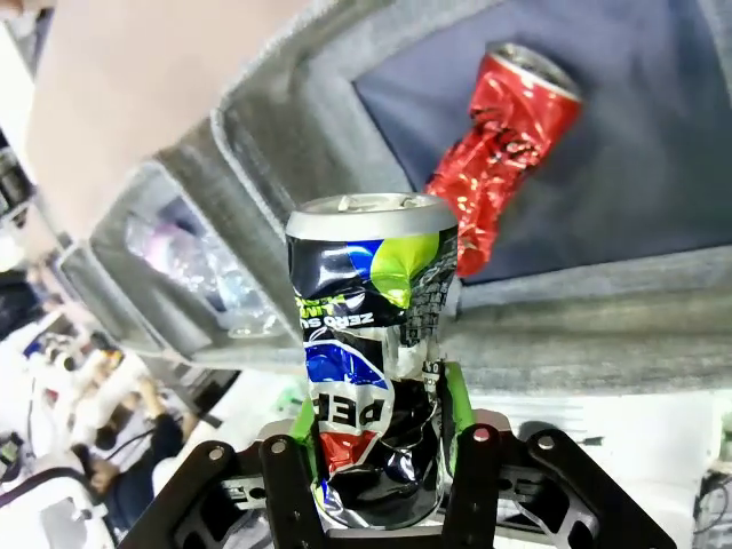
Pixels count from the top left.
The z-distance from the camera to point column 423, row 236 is 10.2 cm.
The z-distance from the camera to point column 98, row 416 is 165.1 cm.
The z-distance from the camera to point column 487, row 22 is 17.4 cm.
